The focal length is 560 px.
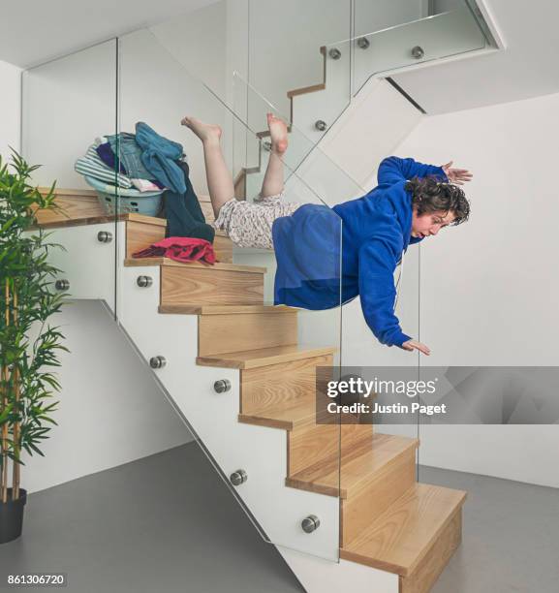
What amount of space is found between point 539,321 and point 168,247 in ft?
6.97

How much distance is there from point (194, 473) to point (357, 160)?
2079 mm

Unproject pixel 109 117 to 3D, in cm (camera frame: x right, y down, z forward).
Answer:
(-72, -76, 238)

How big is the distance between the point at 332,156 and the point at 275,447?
1827 millimetres

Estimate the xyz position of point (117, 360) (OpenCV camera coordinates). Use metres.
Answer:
(-0.94, 0.37, 3.24)

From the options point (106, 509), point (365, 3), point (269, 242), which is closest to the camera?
point (269, 242)

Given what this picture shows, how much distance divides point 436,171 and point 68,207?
5.75 feet

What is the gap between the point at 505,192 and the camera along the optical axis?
3254 mm

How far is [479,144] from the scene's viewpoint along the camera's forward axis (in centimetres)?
333

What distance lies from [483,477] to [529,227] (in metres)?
1.47

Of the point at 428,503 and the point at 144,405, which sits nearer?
the point at 428,503

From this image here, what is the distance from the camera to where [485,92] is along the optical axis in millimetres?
3115

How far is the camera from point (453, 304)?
11.2 ft

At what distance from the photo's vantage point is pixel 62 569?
2.07m

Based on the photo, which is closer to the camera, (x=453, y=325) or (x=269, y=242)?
(x=269, y=242)

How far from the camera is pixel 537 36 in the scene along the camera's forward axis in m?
2.49

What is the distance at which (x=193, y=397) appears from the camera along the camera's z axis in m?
2.07

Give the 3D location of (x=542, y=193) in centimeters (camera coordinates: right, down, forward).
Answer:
(148, -58, 315)

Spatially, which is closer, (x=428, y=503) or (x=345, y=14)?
(x=428, y=503)

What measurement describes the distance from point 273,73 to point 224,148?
1.11 meters

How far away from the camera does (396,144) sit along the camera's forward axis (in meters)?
3.53

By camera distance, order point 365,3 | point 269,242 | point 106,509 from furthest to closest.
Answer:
point 365,3 → point 106,509 → point 269,242

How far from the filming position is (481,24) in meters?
2.51
